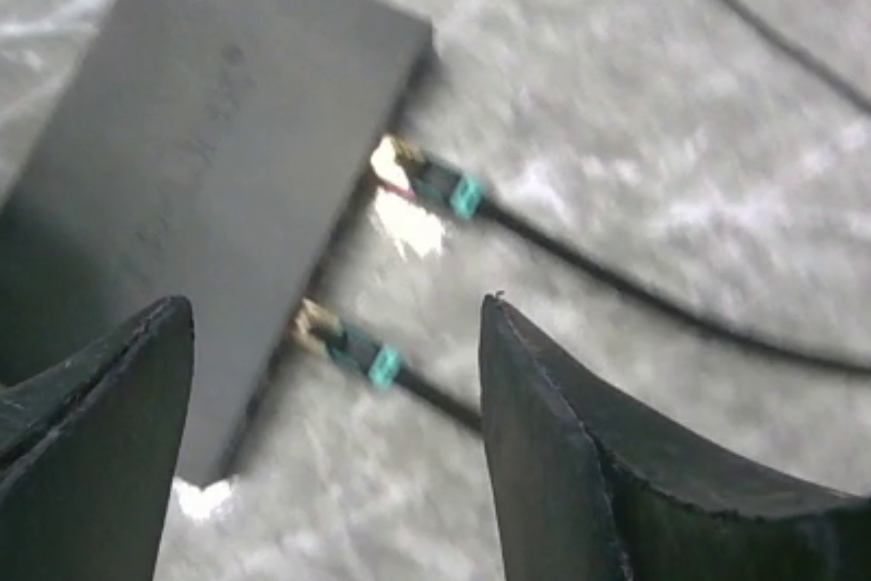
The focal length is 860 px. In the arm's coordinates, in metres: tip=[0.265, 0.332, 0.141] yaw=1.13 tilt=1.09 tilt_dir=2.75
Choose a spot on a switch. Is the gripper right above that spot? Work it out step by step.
Switch: pixel (191, 164)
Going straight down, the gripper lands at: (388, 357)
Gap right in the image ≈ -0.060 m
Gap up in the image ≈ 0.058 m
Image right, in the arm's axes = (cos(yaw), sin(yaw)) = (cos(1.13), sin(1.13)) = (0.427, 0.904)
Image up, in the arm's axes = (-sin(yaw), cos(yaw)) = (-0.904, 0.427)
Move = gap right × image right + gap up × image up = -0.060 × (0.427, 0.904) + 0.058 × (-0.904, 0.427) = (-0.078, -0.029) m
Target = tip + move = (0.265, 0.332) + (-0.078, -0.029) = (0.187, 0.303) m
Length of the move = √((-0.078)² + (-0.029)²) = 0.083 m
Lined up (within 0.02 m)? 0.083 ≥ 0.02, so no
